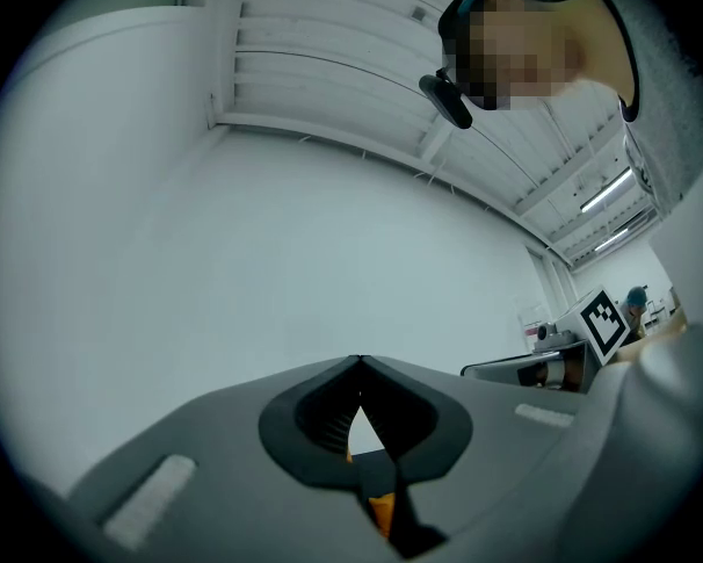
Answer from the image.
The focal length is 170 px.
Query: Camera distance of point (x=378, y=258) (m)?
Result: ~0.97 meters
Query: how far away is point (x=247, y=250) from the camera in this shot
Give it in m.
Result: ~0.75 meters
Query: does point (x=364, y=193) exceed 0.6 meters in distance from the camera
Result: Yes
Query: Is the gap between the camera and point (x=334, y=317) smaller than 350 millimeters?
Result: No
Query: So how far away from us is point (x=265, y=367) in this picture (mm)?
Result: ~600 millimeters
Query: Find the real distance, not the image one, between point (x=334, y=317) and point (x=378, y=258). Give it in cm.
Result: ~42 centimeters
